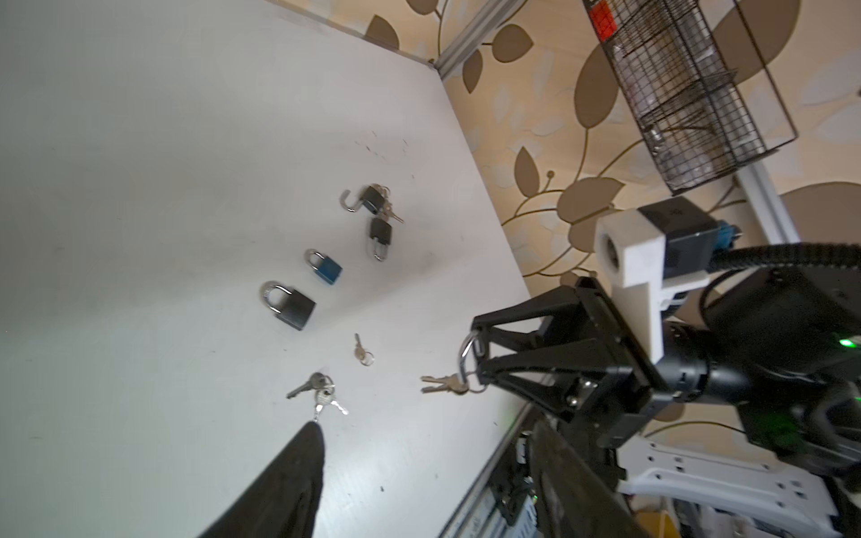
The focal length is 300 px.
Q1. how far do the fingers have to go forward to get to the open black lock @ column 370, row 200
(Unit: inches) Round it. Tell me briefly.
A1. 14 inches.

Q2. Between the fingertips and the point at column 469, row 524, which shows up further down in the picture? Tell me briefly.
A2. In the picture, the point at column 469, row 524 appears further down.

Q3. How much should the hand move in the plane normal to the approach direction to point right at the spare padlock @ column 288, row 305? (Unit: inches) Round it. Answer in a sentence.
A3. You'd move 6 inches left and 3 inches down.

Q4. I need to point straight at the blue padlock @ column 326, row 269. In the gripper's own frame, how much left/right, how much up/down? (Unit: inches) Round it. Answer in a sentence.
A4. Move 5 inches left and 3 inches down.

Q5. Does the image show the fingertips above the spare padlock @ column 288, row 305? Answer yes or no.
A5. No.

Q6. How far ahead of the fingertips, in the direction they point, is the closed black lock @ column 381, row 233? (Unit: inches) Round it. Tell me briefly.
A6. The closed black lock @ column 381, row 233: 13 inches.

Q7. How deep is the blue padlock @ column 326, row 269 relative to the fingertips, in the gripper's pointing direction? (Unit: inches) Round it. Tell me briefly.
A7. Roughly 10 inches ahead of the tips.

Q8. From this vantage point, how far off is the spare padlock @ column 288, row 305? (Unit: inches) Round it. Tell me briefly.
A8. Looks like 12 inches.

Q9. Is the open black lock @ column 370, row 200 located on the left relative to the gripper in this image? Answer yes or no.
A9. yes

